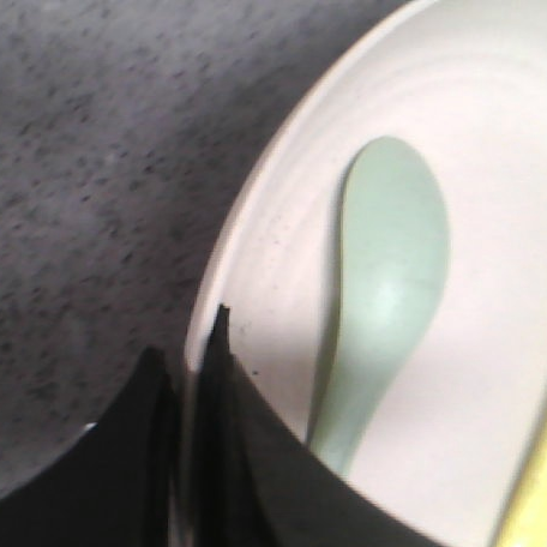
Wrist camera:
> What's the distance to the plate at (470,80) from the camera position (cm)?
16.8cm
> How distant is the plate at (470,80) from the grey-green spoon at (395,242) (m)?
0.050m
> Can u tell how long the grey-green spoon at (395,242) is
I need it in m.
0.079m
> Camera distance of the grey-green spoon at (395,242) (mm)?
168mm
